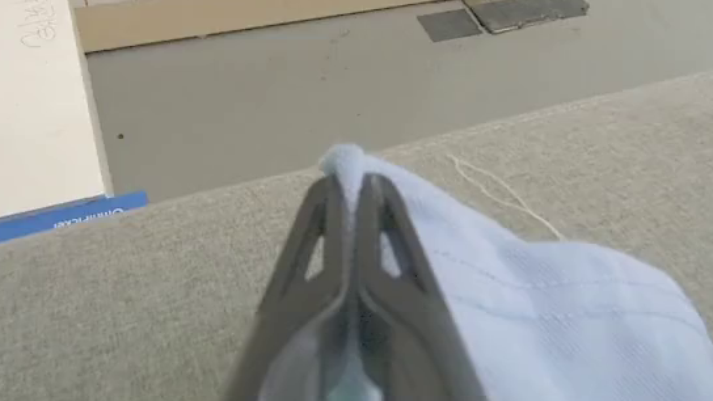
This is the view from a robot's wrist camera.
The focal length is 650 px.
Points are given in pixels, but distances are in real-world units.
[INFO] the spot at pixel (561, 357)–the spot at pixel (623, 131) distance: 123 millimetres
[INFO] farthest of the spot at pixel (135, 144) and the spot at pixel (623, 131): the spot at pixel (135, 144)
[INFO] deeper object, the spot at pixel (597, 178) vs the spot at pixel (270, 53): the spot at pixel (270, 53)
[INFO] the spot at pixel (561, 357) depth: 158 millimetres
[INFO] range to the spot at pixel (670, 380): 159 millimetres
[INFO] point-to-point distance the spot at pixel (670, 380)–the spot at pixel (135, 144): 586 millimetres
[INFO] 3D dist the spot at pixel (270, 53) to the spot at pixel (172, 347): 626 millimetres
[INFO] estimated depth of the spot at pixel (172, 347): 164 millimetres
